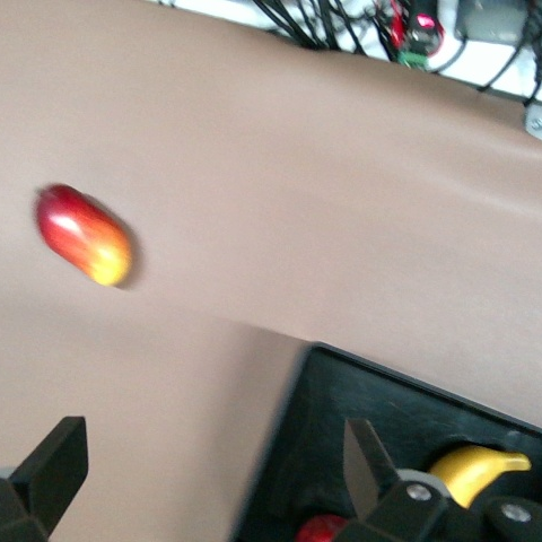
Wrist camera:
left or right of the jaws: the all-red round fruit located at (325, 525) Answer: right
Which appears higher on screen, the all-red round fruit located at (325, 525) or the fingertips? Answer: the fingertips
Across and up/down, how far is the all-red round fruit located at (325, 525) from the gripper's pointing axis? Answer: right 90 mm; down 203 mm
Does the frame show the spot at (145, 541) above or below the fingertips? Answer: below
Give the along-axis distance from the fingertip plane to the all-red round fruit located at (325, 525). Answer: 242 mm
